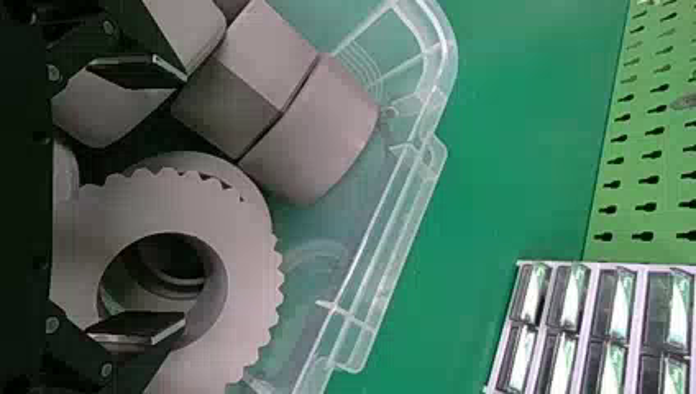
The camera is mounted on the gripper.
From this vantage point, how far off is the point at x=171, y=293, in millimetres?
197 mm.

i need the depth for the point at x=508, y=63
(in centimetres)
50.5 cm.

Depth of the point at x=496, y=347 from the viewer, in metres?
0.421 m.

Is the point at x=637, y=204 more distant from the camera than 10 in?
Yes.

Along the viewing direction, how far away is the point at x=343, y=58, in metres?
0.262 m.

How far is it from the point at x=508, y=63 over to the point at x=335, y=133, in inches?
16.0 in.

